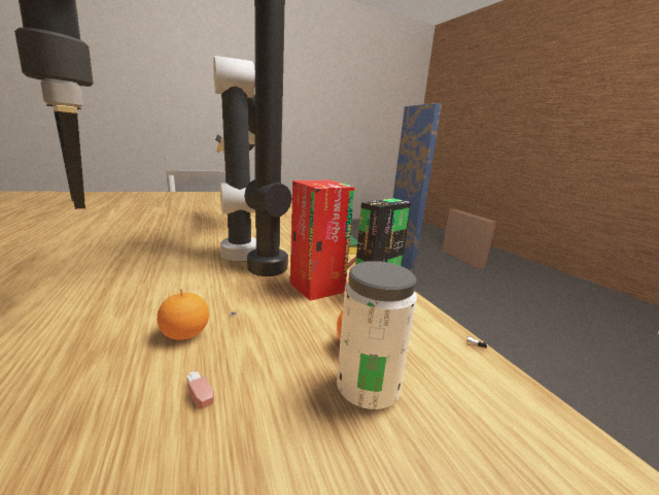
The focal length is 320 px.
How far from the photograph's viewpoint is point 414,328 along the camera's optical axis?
484mm

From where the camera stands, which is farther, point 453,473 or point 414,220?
point 414,220

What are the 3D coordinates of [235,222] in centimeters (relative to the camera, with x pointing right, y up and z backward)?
(-19.9, 5.3, -67.2)

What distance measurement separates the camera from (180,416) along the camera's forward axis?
12.22 inches

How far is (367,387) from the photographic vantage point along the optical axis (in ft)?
1.042

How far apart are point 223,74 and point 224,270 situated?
368mm

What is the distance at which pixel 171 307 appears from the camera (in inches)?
15.65

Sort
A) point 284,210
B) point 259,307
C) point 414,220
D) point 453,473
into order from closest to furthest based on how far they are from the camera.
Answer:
1. point 453,473
2. point 259,307
3. point 284,210
4. point 414,220

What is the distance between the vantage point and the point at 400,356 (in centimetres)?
31.3

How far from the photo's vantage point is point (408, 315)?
0.300 metres

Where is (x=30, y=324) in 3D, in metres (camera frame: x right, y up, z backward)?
(-0.408, -0.105, -0.433)

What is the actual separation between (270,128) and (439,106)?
1905 mm

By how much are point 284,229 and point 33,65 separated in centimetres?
65.5

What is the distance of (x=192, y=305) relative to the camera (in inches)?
15.98

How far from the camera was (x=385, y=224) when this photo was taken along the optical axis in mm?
504

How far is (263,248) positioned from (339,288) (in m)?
0.172

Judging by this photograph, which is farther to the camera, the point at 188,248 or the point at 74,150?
the point at 188,248
